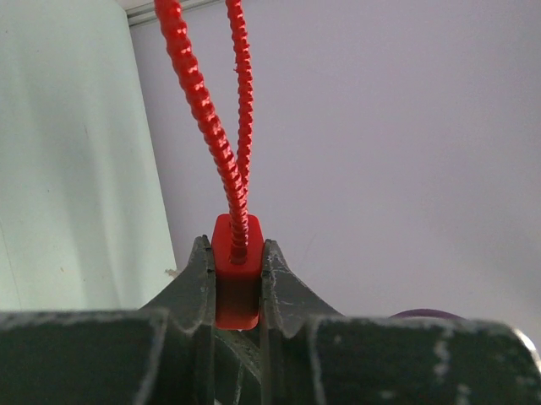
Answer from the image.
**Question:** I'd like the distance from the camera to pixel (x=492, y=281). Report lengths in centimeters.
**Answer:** 76.6 cm.

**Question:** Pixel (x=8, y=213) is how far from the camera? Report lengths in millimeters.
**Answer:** 356 mm.

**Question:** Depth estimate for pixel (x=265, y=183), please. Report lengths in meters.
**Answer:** 0.805 m.

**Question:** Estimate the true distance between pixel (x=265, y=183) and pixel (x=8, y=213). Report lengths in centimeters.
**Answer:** 52.1 cm.

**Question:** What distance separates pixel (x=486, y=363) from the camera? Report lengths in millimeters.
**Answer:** 33 mm.

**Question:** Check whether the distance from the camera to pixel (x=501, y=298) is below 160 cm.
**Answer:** Yep.

